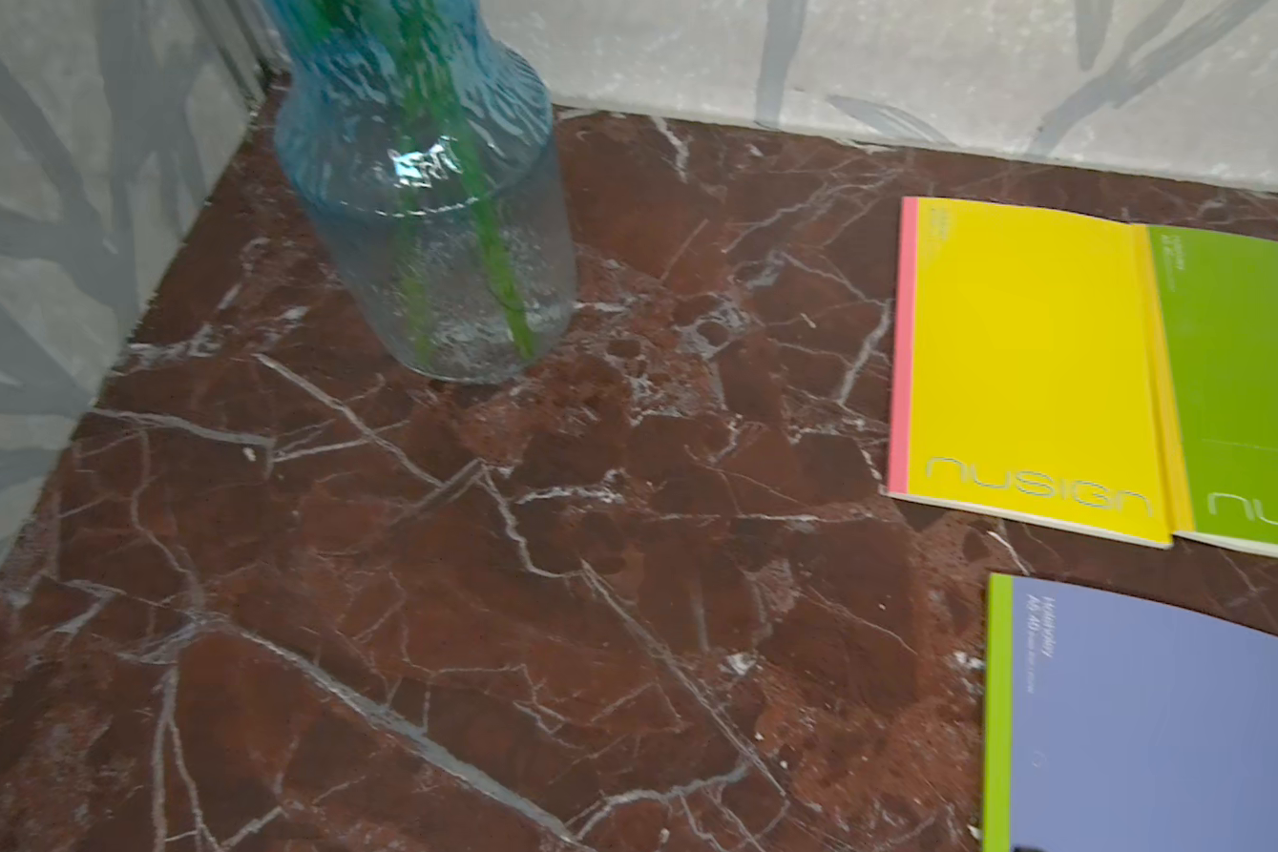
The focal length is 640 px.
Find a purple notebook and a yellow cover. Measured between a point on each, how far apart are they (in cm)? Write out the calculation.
Purple notebook: pixel (1162, 784), depth ≈ 29.1 cm
Yellow cover: pixel (1022, 340), depth ≈ 38.3 cm
Gap in the image plane ≈ 21.4 cm
Depth gap = 38.3 − 29.1 = 9.2 cm
Straight-line distance = √(gap in the image plane² + depth gap²) = √(21.4² + 9.2²) = 23.3 cm
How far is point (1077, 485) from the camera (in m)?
0.346
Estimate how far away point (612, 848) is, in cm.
27.5
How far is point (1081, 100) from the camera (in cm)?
44.8
